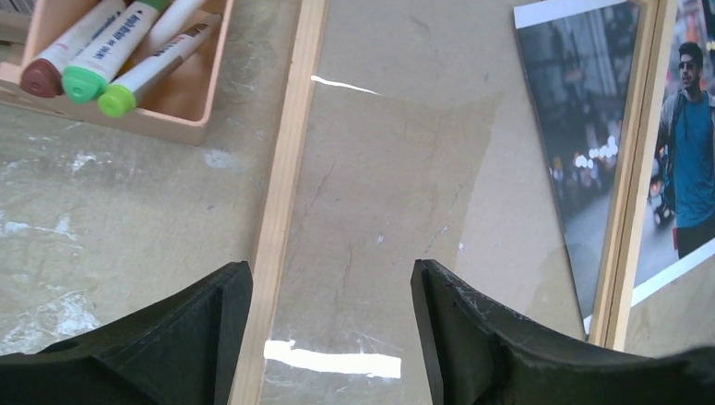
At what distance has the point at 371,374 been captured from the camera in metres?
0.291

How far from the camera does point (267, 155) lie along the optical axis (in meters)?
0.257

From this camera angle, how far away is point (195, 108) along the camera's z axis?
23.7 cm

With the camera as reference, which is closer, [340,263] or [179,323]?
[179,323]

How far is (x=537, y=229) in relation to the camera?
34.4 centimetres

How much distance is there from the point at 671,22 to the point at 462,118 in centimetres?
23.1

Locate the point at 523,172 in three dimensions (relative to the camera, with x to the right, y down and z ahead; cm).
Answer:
(14.1, -2.5, 33.6)

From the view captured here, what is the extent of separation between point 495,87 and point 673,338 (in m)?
0.342

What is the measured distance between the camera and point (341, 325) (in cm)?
28.1

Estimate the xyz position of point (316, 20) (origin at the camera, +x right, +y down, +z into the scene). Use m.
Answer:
(-0.026, -0.116, 0.252)

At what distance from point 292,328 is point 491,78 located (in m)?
0.245

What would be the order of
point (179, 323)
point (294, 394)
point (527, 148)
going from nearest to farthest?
1. point (179, 323)
2. point (294, 394)
3. point (527, 148)

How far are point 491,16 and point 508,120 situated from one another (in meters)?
0.084

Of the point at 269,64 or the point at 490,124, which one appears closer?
the point at 269,64

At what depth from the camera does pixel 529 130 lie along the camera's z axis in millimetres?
337

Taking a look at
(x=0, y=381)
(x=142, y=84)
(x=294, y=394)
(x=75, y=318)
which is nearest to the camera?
(x=0, y=381)

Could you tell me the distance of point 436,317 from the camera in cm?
12.1

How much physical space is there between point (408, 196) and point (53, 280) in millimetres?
226

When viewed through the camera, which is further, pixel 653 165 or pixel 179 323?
pixel 653 165

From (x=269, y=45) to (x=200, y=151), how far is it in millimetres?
82

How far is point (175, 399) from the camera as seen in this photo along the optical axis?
0.284 feet

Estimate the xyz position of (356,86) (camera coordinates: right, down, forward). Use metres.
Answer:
(-0.001, -0.081, 0.278)

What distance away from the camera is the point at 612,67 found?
0.365 meters
